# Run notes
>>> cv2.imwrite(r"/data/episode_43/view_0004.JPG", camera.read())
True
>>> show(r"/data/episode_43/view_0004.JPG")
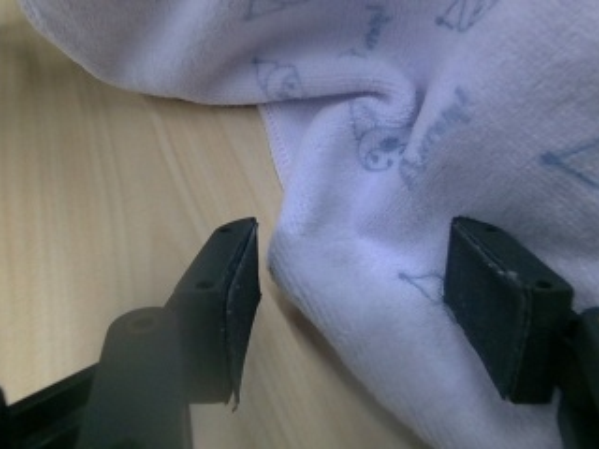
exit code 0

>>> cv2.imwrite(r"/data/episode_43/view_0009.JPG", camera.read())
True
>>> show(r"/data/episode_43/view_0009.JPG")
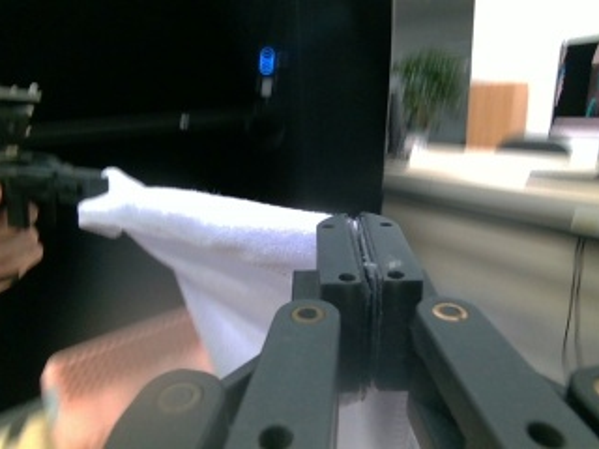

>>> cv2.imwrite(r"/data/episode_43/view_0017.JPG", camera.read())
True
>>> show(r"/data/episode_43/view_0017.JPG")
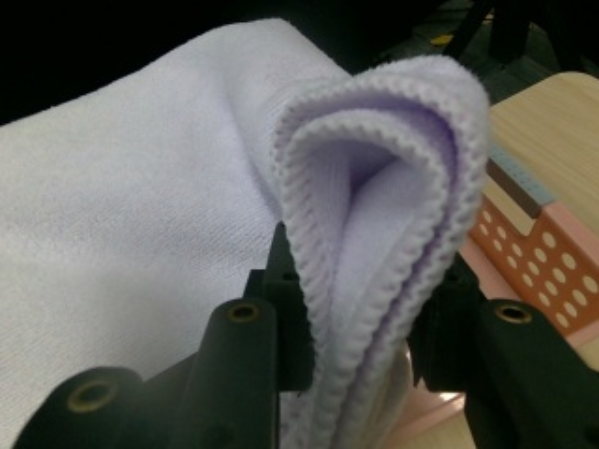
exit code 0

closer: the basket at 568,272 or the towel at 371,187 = The towel
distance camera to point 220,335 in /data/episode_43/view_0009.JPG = 0.201m
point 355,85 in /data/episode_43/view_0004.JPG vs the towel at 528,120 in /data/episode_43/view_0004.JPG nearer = The towel at 528,120 in /data/episode_43/view_0004.JPG
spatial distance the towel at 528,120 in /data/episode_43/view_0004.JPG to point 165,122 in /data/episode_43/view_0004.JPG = 0.144m
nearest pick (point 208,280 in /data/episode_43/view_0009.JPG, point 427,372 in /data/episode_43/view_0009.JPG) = Point 427,372 in /data/episode_43/view_0009.JPG
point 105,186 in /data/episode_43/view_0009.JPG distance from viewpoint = 0.350m
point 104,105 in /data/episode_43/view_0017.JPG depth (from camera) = 0.182m
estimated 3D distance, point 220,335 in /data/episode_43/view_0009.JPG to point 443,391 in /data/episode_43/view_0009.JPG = 0.155m
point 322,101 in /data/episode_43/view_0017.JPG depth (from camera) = 0.065m
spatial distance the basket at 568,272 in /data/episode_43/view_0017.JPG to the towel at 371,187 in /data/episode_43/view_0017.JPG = 0.191m
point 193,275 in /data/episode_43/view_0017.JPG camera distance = 0.153m
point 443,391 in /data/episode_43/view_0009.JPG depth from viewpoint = 0.061m
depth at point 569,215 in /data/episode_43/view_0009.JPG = 1.273m
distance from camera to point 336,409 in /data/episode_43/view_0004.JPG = 0.104m
